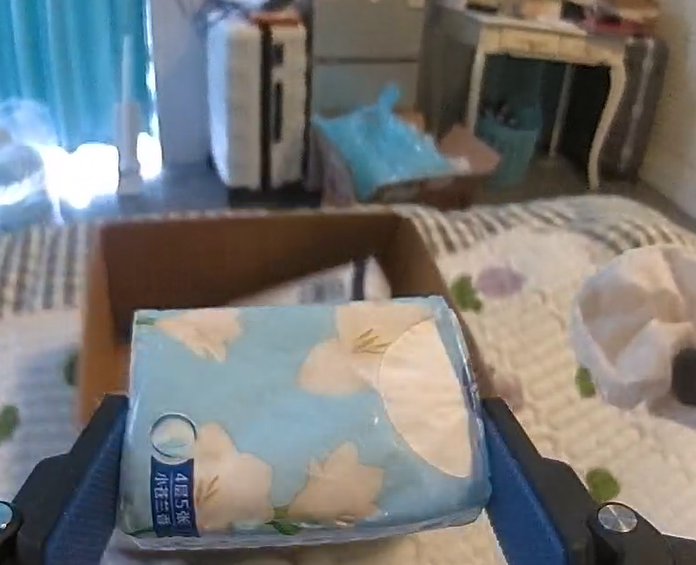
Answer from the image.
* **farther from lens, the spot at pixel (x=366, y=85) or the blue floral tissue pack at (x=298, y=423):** the spot at pixel (x=366, y=85)
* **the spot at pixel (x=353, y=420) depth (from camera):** 10.7 cm
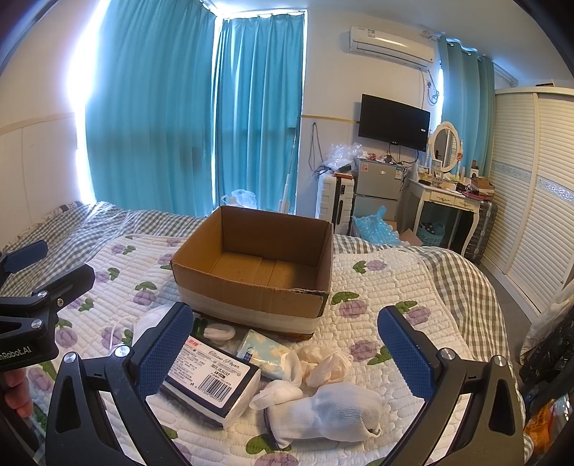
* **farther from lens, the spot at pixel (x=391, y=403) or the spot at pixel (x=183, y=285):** the spot at pixel (x=183, y=285)
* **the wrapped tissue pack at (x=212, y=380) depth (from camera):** 19.4 cm
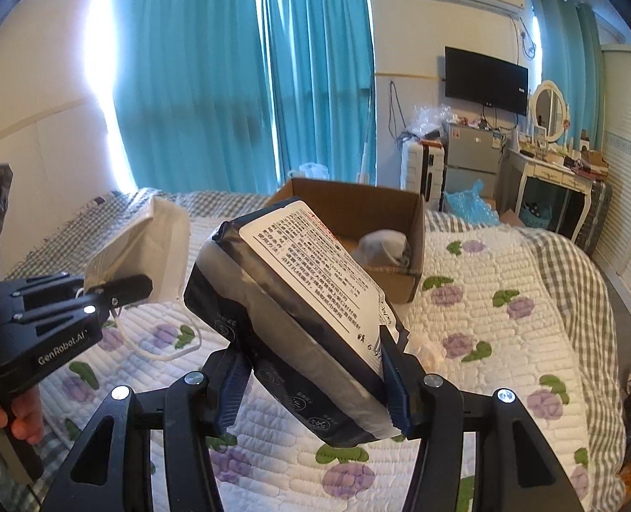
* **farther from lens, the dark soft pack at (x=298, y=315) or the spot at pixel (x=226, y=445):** the spot at pixel (x=226, y=445)
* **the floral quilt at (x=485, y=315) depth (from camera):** 30.4 cm
